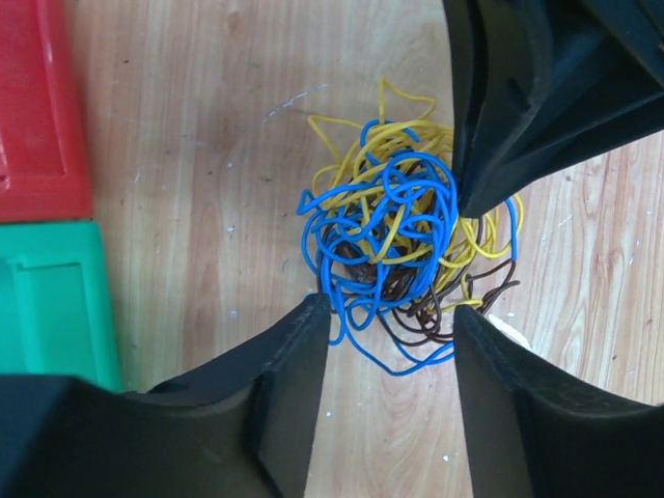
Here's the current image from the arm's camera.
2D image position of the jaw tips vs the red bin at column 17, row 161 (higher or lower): lower
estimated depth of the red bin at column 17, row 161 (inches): 6
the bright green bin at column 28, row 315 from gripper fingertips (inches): 5
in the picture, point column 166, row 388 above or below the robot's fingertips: below
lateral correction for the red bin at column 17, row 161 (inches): left by 5
